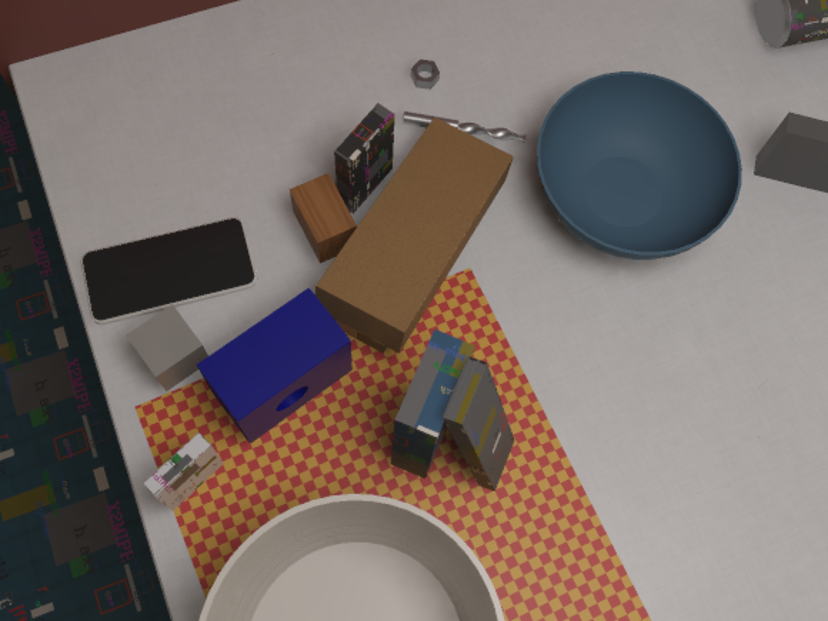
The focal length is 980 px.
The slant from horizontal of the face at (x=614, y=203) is 0°.
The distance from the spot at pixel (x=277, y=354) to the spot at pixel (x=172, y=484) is 131 mm.
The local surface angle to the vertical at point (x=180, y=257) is 90°.
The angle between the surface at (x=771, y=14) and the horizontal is 90°.
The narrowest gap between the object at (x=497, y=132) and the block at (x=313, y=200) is 106 mm.
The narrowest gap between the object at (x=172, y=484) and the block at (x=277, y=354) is 27 mm.
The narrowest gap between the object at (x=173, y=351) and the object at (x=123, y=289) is 15 mm.
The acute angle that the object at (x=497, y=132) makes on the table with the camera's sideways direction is 9°.
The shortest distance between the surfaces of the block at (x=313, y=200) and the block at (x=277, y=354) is 57 mm.
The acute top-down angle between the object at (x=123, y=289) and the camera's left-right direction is 16°.
